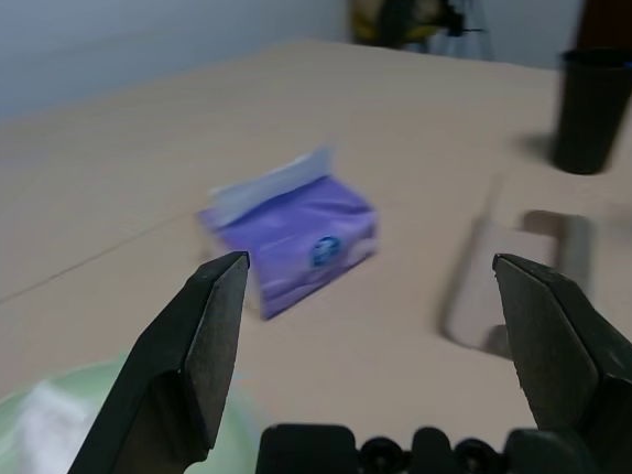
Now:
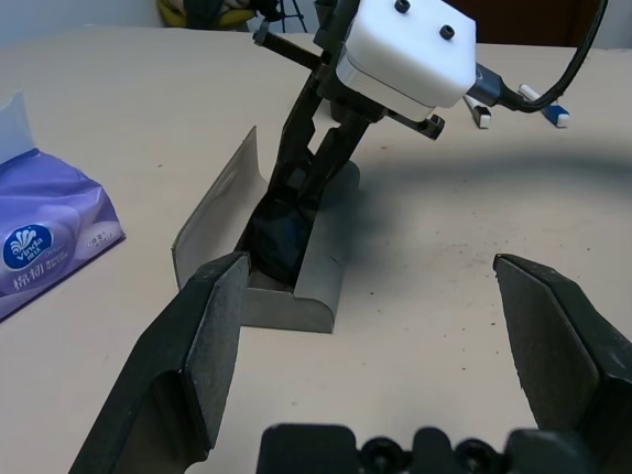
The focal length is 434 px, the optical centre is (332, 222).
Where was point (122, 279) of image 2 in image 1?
[380, 288]
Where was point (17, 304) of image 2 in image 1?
[306, 293]
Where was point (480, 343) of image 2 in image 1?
out of view
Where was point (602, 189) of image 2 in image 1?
out of view
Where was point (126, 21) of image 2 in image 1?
[321, 32]
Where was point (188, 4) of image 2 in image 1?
[383, 20]
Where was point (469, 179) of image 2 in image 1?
out of view
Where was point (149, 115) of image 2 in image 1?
[372, 137]
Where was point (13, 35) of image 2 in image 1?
[235, 43]
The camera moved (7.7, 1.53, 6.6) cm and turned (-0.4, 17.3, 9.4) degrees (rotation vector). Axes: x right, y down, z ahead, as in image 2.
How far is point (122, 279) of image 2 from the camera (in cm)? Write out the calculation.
Match in image 1: (380, 288)
Lens distortion: small
Corrected for the turn = (380, 288) rotated by (0.4, -17.3, -9.4) degrees = (258, 288)
Parallax in x = 258 - 122 = 136 px
Pixels from centre = 258 - 332 = -74 px
Depth = (focal length · move right - pixels from centre · move ahead) / parallax = (434 · 7.7 - (-74) · 6.6) / 136 = (3341.8 - (-488.4)) / 136 = 3830.2 / 136 = 28.2 cm
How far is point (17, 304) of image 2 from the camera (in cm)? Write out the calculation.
Match in image 1: (306, 293)
Lens distortion: too large to triangulate
Depth by eye ≈ 25.4 cm
